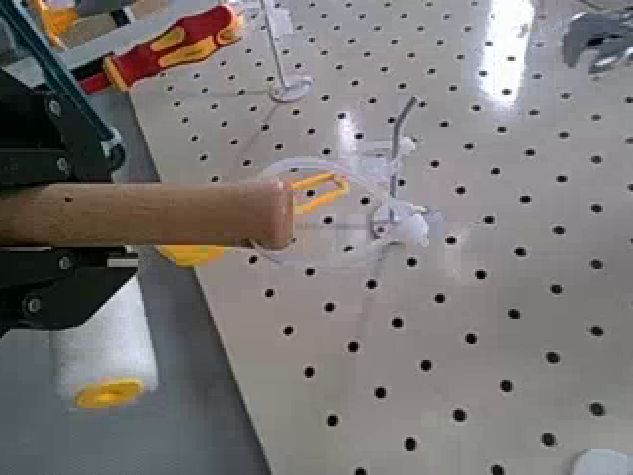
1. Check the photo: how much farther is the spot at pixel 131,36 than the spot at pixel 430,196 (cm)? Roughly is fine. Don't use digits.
Twenty-four centimetres.
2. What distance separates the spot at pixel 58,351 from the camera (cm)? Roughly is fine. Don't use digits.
Eighteen centimetres.
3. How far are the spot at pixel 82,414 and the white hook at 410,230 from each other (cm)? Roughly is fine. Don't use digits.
Twenty-five centimetres.
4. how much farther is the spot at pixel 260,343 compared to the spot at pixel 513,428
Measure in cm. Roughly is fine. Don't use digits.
Five centimetres.
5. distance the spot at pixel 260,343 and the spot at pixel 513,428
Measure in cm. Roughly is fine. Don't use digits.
Fourteen centimetres.
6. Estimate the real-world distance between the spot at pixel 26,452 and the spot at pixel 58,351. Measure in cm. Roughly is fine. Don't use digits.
Fifteen centimetres.
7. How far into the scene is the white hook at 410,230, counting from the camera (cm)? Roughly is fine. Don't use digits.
Twenty-eight centimetres.
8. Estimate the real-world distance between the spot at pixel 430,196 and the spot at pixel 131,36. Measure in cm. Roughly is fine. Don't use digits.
Forty-six centimetres.
